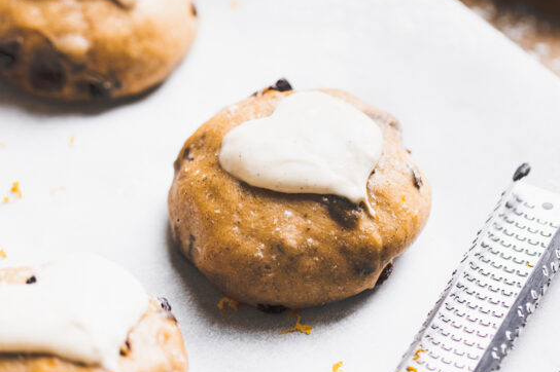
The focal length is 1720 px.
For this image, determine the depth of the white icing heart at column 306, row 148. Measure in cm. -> 59.9
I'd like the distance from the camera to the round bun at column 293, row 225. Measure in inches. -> 23.2
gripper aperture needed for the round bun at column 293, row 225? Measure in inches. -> 3.4
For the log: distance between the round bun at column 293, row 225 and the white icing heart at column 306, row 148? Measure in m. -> 0.028
